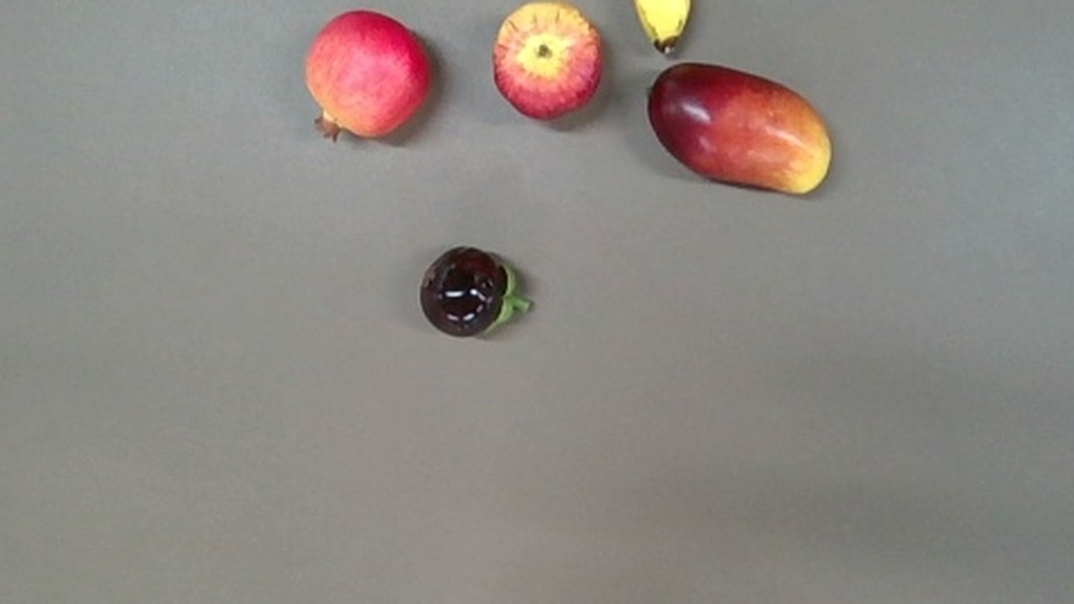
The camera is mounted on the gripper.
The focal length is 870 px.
Does the larger plain red round fruit at [369, 70] need moving right or left to be centred horizontally in the frame?
[a] right
[b] left
[a] right
Is the larger plain red round fruit at [369, 70] too wide for a parallel gripper with a 0.03 m stroke?
[a] Yes
[b] No
[a] Yes
For the larger plain red round fruit at [369, 70] to end up at the apple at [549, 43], does it shift right or left?
[a] left
[b] right
[b] right
Is the apple narrow enough to go between the gripper's fingers at their full opening of 0.1 m?
[a] No
[b] Yes
[b] Yes
